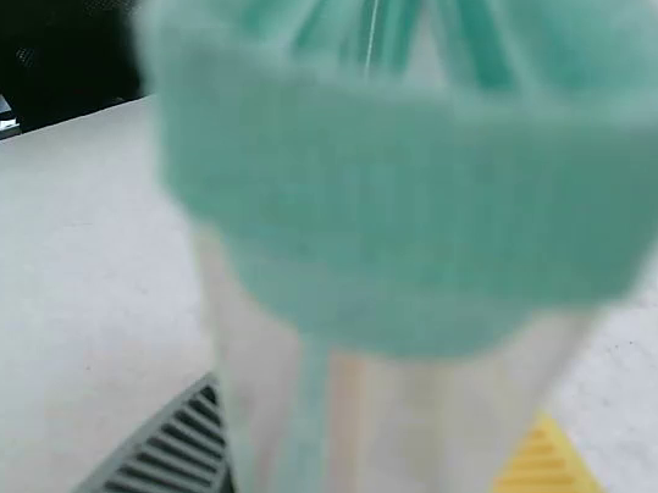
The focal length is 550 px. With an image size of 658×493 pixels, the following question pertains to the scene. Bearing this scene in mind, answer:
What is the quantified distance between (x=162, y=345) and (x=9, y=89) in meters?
0.445

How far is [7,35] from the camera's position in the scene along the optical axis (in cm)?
51.0

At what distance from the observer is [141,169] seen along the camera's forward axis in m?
0.378

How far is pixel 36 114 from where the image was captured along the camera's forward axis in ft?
1.936

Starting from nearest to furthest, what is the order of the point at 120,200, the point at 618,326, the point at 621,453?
the point at 621,453 → the point at 618,326 → the point at 120,200

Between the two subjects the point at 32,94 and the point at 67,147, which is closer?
the point at 67,147

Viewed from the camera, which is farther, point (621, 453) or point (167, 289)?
point (167, 289)

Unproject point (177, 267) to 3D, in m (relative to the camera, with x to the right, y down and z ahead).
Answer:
(-0.086, 0.012, 0.310)

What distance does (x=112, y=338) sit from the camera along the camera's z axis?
28.0 centimetres

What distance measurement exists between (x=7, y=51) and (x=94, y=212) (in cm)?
29.0

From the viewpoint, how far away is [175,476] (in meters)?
0.087

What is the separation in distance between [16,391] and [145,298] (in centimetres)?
7.4

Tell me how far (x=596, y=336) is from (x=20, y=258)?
31.7 cm

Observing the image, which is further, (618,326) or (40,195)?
(40,195)

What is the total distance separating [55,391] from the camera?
0.262m

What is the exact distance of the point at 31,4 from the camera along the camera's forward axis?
0.484m

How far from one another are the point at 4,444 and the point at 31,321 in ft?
0.228

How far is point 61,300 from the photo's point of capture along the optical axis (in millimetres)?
301

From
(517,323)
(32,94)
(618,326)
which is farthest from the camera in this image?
(32,94)

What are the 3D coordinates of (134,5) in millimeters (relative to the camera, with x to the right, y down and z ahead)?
(-183, -227, 515)

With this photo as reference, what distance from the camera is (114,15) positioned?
1.693 feet

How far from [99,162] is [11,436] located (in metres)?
0.202

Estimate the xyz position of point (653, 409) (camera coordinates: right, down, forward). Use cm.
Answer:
(13.3, 6.7, 23.1)
